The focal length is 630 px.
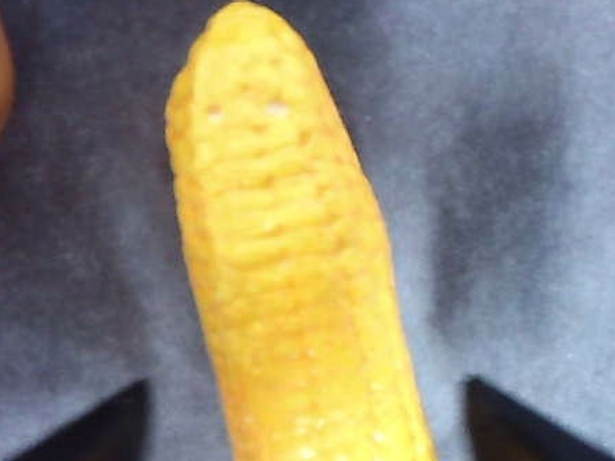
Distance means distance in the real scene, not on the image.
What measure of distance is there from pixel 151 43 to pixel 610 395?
0.137 m

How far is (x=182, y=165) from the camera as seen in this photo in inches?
4.44

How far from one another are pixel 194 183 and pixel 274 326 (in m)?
0.029

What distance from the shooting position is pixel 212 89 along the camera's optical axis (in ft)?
0.358

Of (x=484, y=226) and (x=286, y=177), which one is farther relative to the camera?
(x=484, y=226)

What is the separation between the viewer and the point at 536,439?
3.87 inches

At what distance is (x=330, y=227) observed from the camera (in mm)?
109

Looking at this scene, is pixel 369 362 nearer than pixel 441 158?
Yes

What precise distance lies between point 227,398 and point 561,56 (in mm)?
106

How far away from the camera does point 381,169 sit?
143 millimetres

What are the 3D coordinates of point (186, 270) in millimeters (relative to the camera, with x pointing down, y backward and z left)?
(9, -140, 27)

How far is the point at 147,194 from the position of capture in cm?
13.7

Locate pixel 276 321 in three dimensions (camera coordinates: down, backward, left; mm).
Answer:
(16, -107, 5)

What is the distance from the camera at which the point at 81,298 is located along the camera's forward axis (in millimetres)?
137

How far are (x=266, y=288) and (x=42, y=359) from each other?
6.3 cm

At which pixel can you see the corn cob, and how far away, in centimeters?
[304,353], 10.7 centimeters

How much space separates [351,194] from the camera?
0.113m
